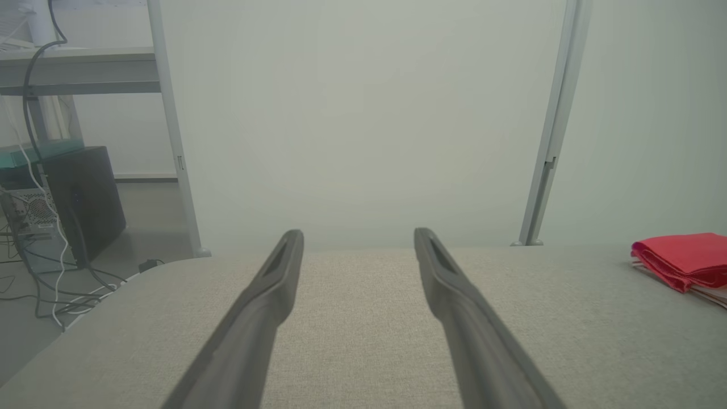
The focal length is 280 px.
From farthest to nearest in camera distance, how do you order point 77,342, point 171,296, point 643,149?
point 643,149, point 171,296, point 77,342

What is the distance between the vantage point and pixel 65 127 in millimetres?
2207

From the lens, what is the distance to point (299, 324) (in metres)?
0.321

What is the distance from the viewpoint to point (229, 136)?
67.6 cm

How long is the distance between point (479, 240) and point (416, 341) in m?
0.617

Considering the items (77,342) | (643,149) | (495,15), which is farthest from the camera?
(643,149)

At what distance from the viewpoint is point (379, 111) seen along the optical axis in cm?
69.4

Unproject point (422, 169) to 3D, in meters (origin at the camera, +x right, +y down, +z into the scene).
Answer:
(0.157, -0.126, 0.752)

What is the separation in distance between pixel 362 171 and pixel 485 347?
2.273 feet

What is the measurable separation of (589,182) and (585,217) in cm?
11.7

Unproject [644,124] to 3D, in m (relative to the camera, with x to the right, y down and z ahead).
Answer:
(0.816, -0.267, 0.771)

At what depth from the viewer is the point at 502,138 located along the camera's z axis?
2.457 feet

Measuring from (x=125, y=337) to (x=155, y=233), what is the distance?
5.253ft

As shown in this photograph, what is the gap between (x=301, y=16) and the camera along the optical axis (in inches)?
23.96

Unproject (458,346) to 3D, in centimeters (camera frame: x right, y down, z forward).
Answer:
(2.4, 3.3, 6.9)

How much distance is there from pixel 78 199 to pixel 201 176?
32.09 inches

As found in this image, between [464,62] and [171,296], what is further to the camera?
[464,62]

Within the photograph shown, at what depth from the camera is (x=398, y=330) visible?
0.311 metres

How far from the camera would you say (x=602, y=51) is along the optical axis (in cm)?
70.4

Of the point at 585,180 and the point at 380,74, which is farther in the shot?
the point at 585,180

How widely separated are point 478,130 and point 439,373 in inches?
25.55

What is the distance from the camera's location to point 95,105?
2.238 m

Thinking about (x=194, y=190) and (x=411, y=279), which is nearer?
(x=411, y=279)
